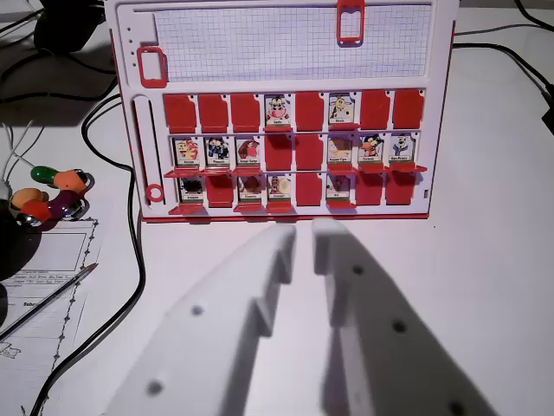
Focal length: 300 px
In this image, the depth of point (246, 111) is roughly 11.4 inches.
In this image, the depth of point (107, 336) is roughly 10.9 inches.
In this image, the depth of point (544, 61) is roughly 18.0 inches.
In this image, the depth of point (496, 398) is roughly 9.6 inches.
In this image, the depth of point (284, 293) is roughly 11.5 inches.
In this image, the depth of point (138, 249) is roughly 12.4 inches.
